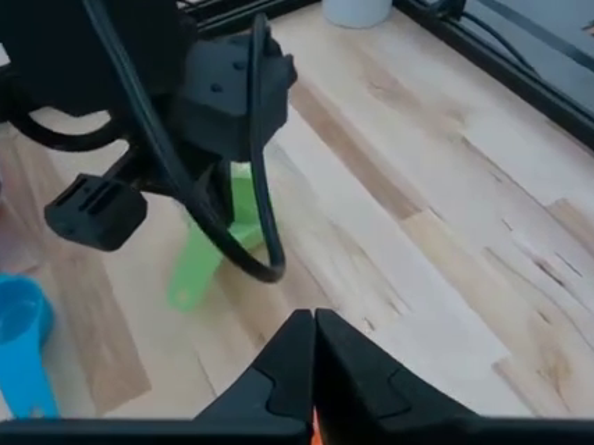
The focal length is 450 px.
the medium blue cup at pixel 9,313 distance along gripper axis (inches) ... 10.0
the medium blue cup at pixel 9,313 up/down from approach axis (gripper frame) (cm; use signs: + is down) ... 13.3
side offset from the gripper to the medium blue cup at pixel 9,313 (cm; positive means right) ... -24.4
